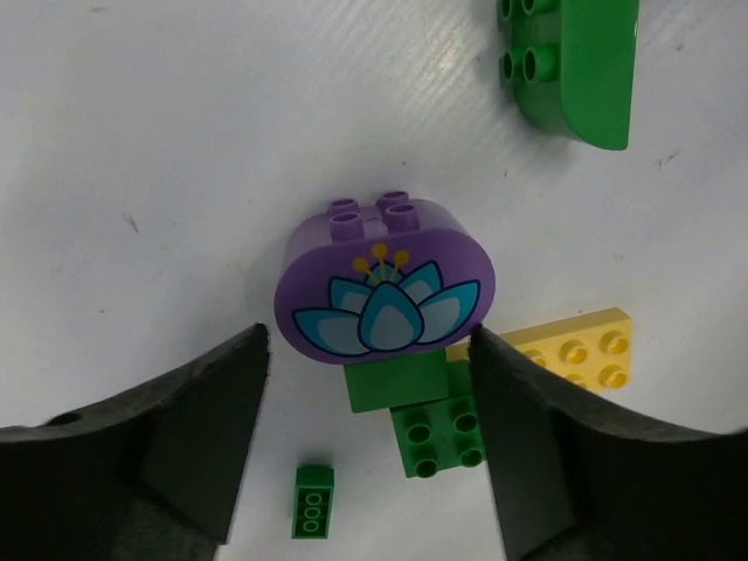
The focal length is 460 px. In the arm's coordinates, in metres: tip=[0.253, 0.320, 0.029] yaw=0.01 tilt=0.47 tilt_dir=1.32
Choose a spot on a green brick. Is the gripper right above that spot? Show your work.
Green brick: at (411, 379)
Where the gripper would land: (366, 335)
Offset right in the image: about 0.013 m
Offset up in the image: about -0.009 m
Image right, in the arm's axes = (cos(yaw), sin(yaw)) = (cos(0.01), sin(0.01)) = (1.000, 0.010)
Image up, in the arm's axes = (-sin(yaw), cos(yaw)) = (-0.010, 1.000)
Move = offset right * image right + offset up * image up = 0.013 * (1.000, 0.010) + (-0.009) * (-0.010, 1.000) = (0.013, -0.009) m
New position = tip + move = (0.253, 0.320) + (0.013, -0.009) = (0.266, 0.311) m
Distance to move = sqrt(0.013^2 + (-0.009)^2) = 0.016 m
Lined up (within 0.02 m)? 0.016 < 0.02, so yes
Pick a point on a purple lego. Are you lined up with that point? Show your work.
Purple lego: at (386, 279)
Where the gripper would land: (366, 335)
Offset right in the image: about 0.004 m
Offset up in the image: about 0.025 m
Image right, in the arm's axes = (cos(yaw), sin(yaw)) = (cos(0.01), sin(0.01)) = (1.000, 0.010)
Image up, in the arm's axes = (-sin(yaw), cos(yaw)) = (-0.010, 1.000)
Move = offset right * image right + offset up * image up = 0.004 * (1.000, 0.010) + 0.025 * (-0.010, 1.000) = (0.004, 0.025) m
New position = tip + move = (0.253, 0.320) + (0.004, 0.025) = (0.257, 0.345) m
Distance to move = sqrt(0.004^2 + 0.025^2) = 0.025 m
Lined up (within 0.02 m)? 0.025 >= 0.02, so no
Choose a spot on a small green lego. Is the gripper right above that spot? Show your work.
Small green lego: at (316, 479)
Where the gripper would land: (366, 335)
Offset right in the image: about -0.022 m
Offset up in the image: about -0.074 m
Image right, in the arm's axes = (cos(yaw), sin(yaw)) = (cos(0.01), sin(0.01)) = (1.000, 0.010)
Image up, in the arm's axes = (-sin(yaw), cos(yaw)) = (-0.010, 1.000)
Move = offset right * image right + offset up * image up = -0.022 * (1.000, 0.010) + (-0.074) * (-0.010, 1.000) = (-0.021, -0.074) m
New position = tip + move = (0.253, 0.320) + (-0.021, -0.074) = (0.232, 0.246) m
Distance to move = sqrt((-0.021)^2 + (-0.074)^2) = 0.077 m
Lined up (within 0.02 m)? 0.077 >= 0.02, so no
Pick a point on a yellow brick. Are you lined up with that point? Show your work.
Yellow brick: at (586, 347)
Where the gripper would land: (366, 335)
Offset right in the image: about 0.082 m
Offset up in the image: about -0.016 m
Image right, in the arm's axes = (cos(yaw), sin(yaw)) = (cos(0.01), sin(0.01)) = (1.000, 0.010)
Image up, in the arm's axes = (-sin(yaw), cos(yaw)) = (-0.010, 1.000)
Move = offset right * image right + offset up * image up = 0.082 * (1.000, 0.010) + (-0.016) * (-0.010, 1.000) = (0.082, -0.015) m
New position = tip + move = (0.253, 0.320) + (0.082, -0.015) = (0.335, 0.305) m
Distance to move = sqrt(0.082^2 + (-0.015)^2) = 0.083 m
Lined up (within 0.02 m)? 0.083 >= 0.02, so no
